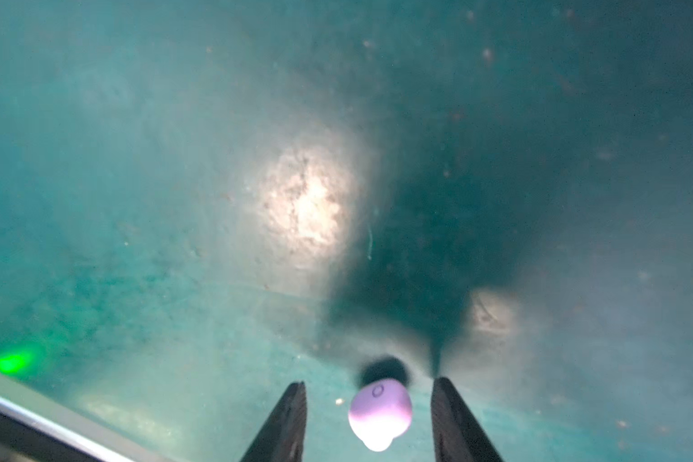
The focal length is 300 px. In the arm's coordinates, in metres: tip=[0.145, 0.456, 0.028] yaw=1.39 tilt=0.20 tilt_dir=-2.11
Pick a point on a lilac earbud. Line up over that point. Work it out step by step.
Lilac earbud: at (379, 416)
Going straight down, the gripper lands at: (363, 363)
Offset right in the picture ≈ 0.007 m
Offset up in the picture ≈ -0.006 m
Picture right, in the arm's axes = (cos(yaw), sin(yaw)) = (cos(1.39), sin(1.39)) = (0.180, 0.984)
Picture up, in the arm's axes = (-sin(yaw), cos(yaw)) = (-0.984, 0.180)
Move = offset right × picture right + offset up × picture up = 0.007 × (0.180, 0.984) + (-0.006) × (-0.984, 0.180) = (0.007, 0.006) m
New position = tip + move = (0.145, 0.456) + (0.007, 0.006) = (0.152, 0.462) m
Length of the move = √(0.007² + 0.006²) = 0.009 m
Lined up already (within 0.02 m)? 0.009 < 0.02, so yes
